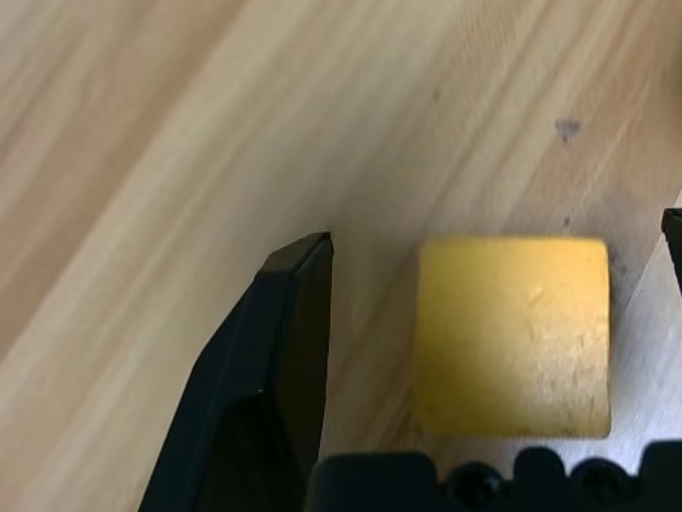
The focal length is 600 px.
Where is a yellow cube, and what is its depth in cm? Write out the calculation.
Position in the image: (512, 308)
Endpoints: (513, 239), (513, 435)
Size in pixels = 435 - 239 = 196 px
Physical size ≈ 3.9 cm
Depth = focal length * physical size / size in pixels = 600 * 3.9 / 196 = 11.9 cm
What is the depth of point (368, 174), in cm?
17.1
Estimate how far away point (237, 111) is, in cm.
17.6
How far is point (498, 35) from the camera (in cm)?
18.2
